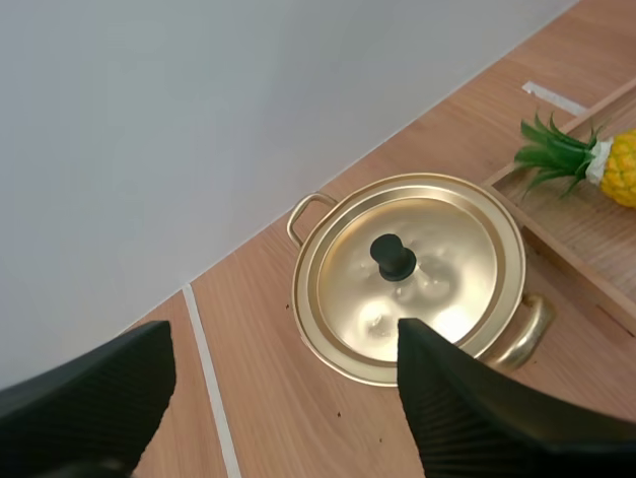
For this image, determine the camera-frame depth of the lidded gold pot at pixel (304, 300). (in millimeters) 307
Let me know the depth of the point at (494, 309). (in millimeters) 241
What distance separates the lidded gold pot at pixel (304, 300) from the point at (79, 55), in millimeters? 251
